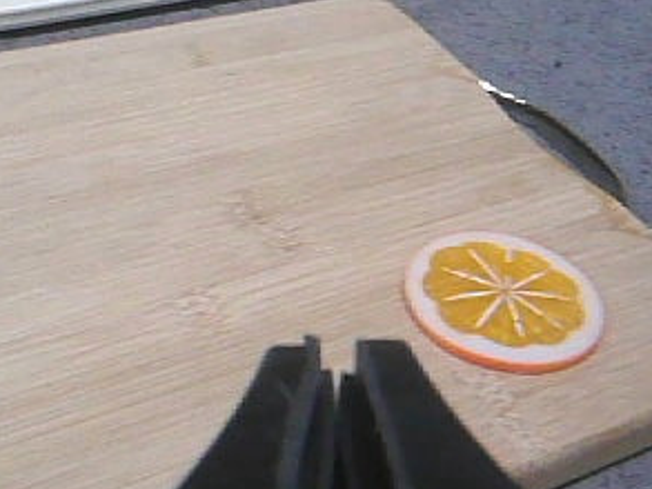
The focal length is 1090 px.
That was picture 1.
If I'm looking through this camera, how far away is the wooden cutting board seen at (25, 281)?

About 0.314 m

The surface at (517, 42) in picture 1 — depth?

About 0.479 m

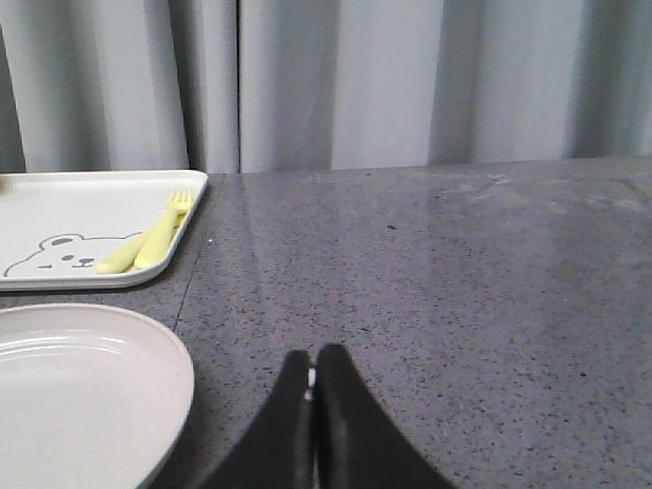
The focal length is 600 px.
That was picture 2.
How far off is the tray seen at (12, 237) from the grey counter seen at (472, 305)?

About 0.400 m

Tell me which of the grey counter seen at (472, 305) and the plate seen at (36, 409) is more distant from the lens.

The grey counter

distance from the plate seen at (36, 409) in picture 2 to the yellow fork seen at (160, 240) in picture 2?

About 0.198 m

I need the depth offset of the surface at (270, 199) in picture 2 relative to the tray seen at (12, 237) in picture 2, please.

About 0.094 m

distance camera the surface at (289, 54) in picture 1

About 0.425 m

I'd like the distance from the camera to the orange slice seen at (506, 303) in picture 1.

About 0.317 m

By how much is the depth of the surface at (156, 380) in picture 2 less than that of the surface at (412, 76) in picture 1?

0.092 m

